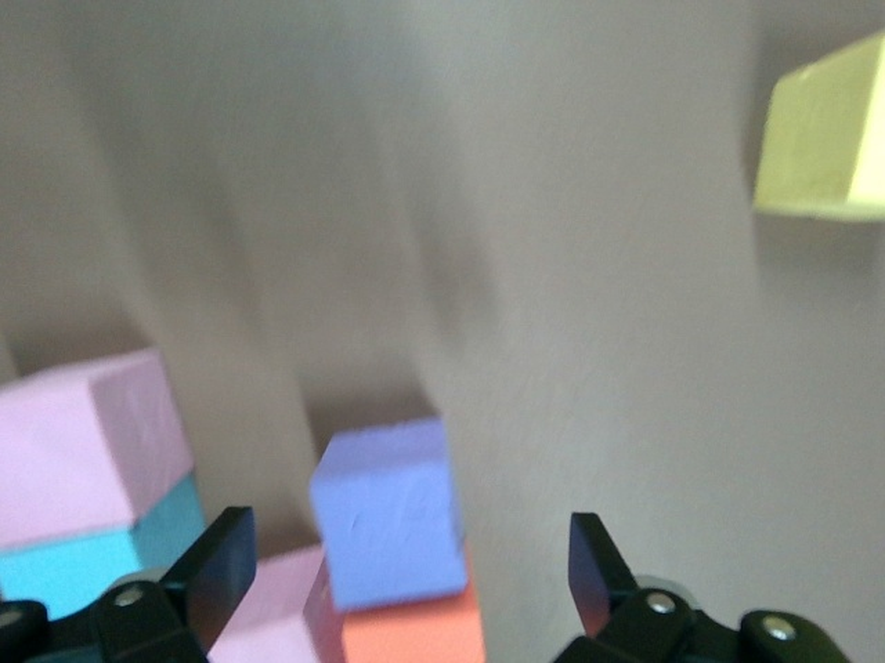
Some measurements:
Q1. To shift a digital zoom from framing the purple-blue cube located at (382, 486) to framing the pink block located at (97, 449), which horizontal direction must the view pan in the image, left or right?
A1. Left

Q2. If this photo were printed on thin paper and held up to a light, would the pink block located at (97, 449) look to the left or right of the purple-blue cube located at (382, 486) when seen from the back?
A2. Right

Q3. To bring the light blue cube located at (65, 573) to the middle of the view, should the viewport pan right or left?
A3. Left

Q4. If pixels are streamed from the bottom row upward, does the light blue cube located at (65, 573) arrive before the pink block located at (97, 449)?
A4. Yes

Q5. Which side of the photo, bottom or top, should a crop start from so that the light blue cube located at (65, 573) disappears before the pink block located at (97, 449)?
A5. Bottom

